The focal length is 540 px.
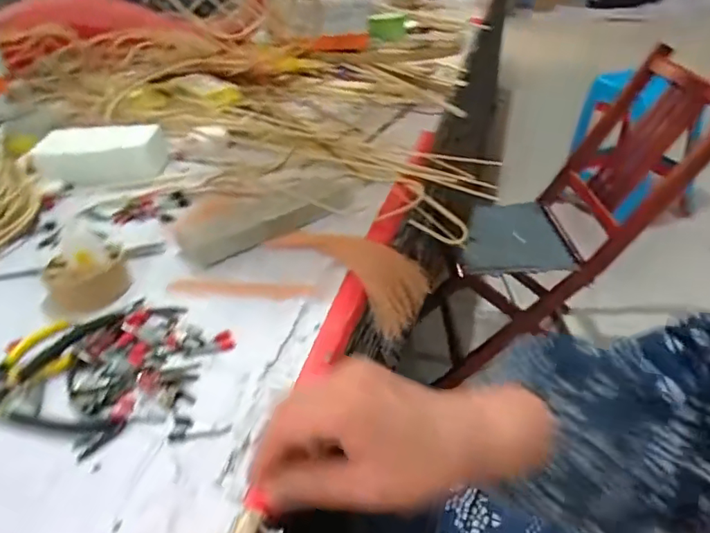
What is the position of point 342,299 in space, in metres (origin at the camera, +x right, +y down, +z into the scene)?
(-0.012, 0.034, 0.548)

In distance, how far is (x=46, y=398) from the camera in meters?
0.460

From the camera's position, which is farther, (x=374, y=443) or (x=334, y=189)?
(x=334, y=189)

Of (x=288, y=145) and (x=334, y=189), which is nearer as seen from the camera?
(x=334, y=189)

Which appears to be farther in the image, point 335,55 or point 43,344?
point 335,55

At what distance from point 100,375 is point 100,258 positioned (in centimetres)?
15.8

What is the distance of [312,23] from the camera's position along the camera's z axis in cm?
116.1

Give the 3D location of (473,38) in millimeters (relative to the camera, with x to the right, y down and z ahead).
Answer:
(344, -660, 1554)

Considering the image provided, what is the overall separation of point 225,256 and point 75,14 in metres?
0.886

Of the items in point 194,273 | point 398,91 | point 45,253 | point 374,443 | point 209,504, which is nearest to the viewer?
point 374,443

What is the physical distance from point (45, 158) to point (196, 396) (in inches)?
23.30

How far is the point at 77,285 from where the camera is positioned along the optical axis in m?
0.561

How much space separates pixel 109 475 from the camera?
39.4 centimetres

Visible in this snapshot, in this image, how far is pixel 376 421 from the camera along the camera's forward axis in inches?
10.55

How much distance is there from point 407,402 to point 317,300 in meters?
0.282

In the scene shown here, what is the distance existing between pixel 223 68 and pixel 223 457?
3.050 feet

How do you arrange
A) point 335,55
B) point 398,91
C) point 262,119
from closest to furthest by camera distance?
point 262,119
point 398,91
point 335,55

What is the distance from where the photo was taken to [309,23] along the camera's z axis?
115.5 cm

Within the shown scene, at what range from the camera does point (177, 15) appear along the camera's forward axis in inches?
49.91

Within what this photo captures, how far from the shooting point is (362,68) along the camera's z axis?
1169 mm

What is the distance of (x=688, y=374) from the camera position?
33.0 cm

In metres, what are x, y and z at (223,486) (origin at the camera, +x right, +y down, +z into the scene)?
(-0.093, 0.154, 0.377)

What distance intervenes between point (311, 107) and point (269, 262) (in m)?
0.545
